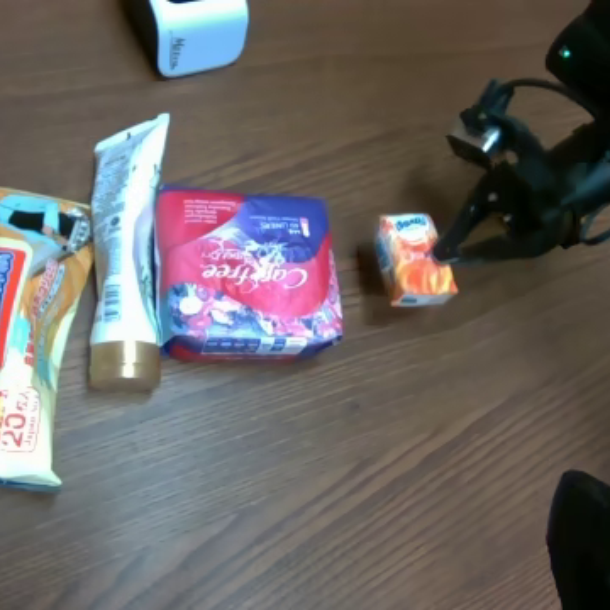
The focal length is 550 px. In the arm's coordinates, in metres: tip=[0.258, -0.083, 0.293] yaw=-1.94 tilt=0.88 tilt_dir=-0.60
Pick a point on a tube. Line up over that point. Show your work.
Tube: pixel (124, 349)
Where the gripper would land: (126, 523)
Offset right in the image ≈ -0.014 m
Offset up in the image ≈ 0.105 m
Image right, in the arm's axes = (cos(yaw), sin(yaw)) = (cos(-1.94), sin(-1.94)) = (-0.361, -0.933)
Image up, in the arm's axes = (-sin(yaw), cos(yaw)) = (0.933, -0.361)
Move = offset right × image right + offset up × image up = -0.014 × (-0.361, -0.933) + 0.105 × (0.933, -0.361) = (0.103, -0.025) m
New position = tip + move = (0.258, -0.083) + (0.103, -0.025) = (0.361, -0.108) m
Length of the move = √(0.103² + (-0.025)²) = 0.106 m
Lined up before moving (within 0.02 m)? 0.106 ≥ 0.02, so no
